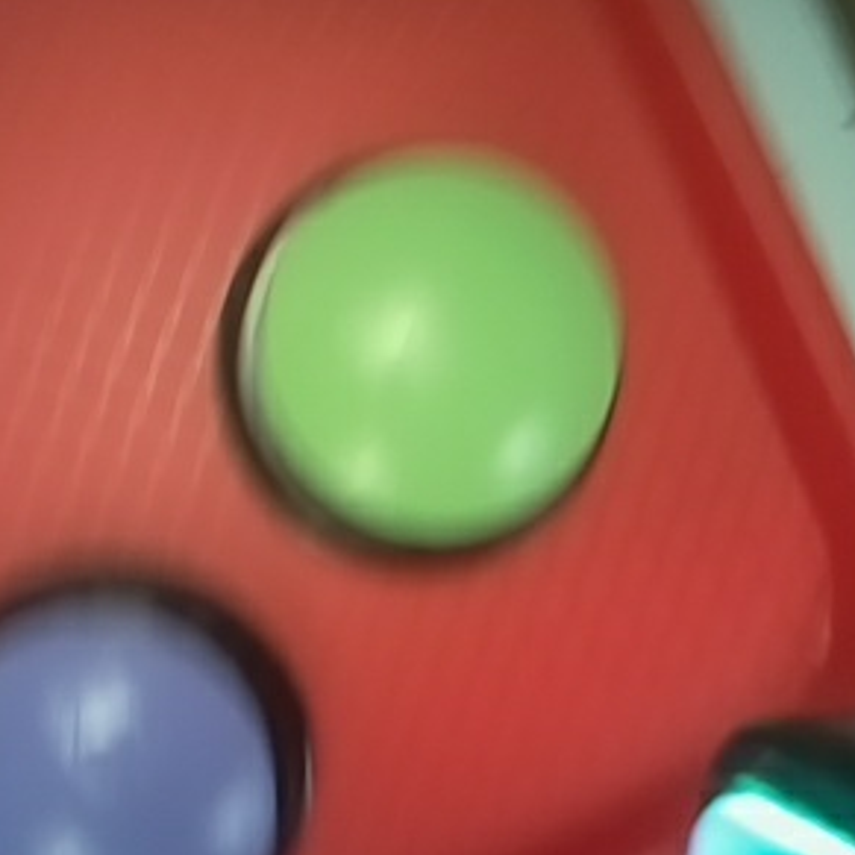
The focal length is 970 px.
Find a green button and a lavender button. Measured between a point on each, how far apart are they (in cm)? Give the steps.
Green button: pixel (430, 368), depth: about 18.5 cm
Lavender button: pixel (110, 780), depth: about 18.3 cm
Gap in the image plane: about 9.9 cm
Depth gap = 18.5 - 18.3 = 0.2 cm
Straight-line distance = sqrt(gap in the image plane^2 + depth gap^2) = sqrt(9.9^2 + 0.2^2) = 9.9 cm
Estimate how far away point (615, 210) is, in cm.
22.5
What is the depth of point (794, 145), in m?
0.237
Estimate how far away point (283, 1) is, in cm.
21.8
